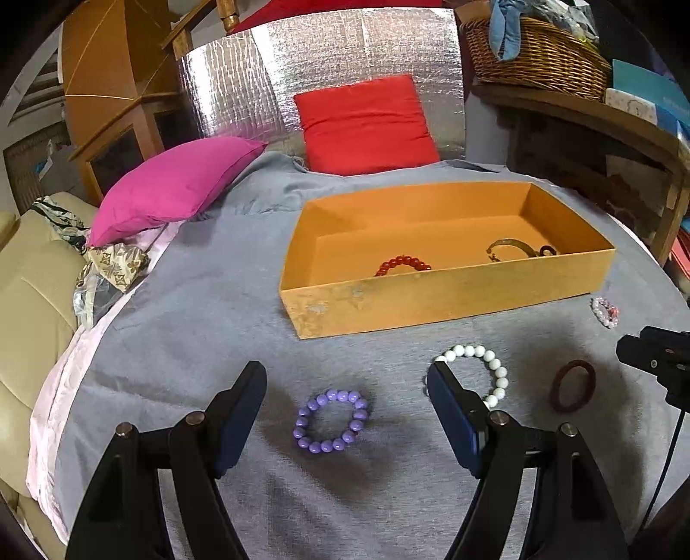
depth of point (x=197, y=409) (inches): 8.1
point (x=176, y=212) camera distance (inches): 13.8
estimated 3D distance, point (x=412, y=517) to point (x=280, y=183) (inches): 23.2
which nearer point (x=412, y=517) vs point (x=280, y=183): point (x=412, y=517)
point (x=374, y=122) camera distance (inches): 26.8
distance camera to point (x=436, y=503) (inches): 5.0
